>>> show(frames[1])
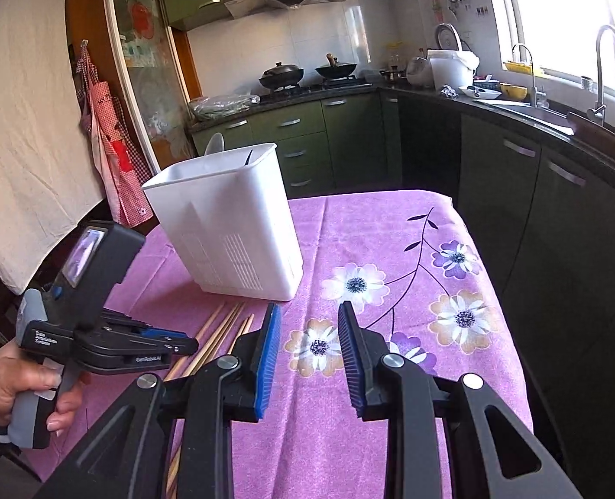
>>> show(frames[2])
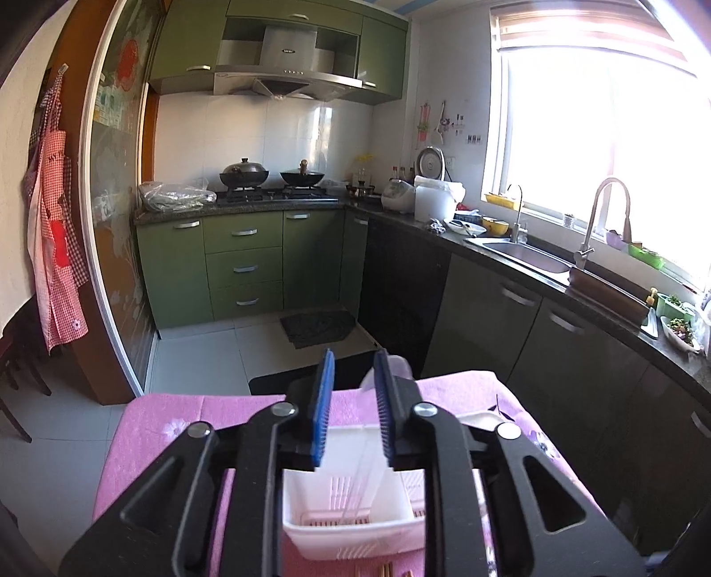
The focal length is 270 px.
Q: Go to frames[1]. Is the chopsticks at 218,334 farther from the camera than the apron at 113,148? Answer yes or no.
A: No
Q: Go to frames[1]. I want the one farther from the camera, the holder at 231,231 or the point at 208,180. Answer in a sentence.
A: Given the holder at 231,231 and the point at 208,180, the farther one from the lens is the holder at 231,231.
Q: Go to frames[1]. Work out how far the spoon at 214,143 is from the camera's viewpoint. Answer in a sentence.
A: Looking through the camera, the spoon at 214,143 is about 25.4 centimeters away.
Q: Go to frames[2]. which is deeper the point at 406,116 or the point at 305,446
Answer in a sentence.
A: Of the point at 406,116 and the point at 305,446, the one sitting further away is the point at 406,116.
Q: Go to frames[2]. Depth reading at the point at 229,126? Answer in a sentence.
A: The point at 229,126 has a depth from the camera of 154.1 centimeters.
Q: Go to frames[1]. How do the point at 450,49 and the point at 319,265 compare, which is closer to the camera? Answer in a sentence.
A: Of the point at 450,49 and the point at 319,265, nearest the camera position is the point at 319,265.
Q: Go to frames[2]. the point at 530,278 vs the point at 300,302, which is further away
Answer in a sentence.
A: Of the pair the point at 530,278 and the point at 300,302, the one farther out is the point at 300,302.
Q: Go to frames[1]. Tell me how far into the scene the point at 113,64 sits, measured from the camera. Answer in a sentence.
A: Along the camera's viewing axis, the point at 113,64 is 75.5 centimeters out.
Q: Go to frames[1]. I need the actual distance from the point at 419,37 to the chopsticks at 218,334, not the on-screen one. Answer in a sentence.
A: Measured in 3D, the distance from the point at 419,37 to the chopsticks at 218,334 is 218.6 centimeters.
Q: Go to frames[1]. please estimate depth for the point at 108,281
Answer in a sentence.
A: The point at 108,281 is at a depth of 14.1 centimeters.
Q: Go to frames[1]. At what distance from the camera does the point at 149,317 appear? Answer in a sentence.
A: The range from the camera to the point at 149,317 is 30.8 centimeters.
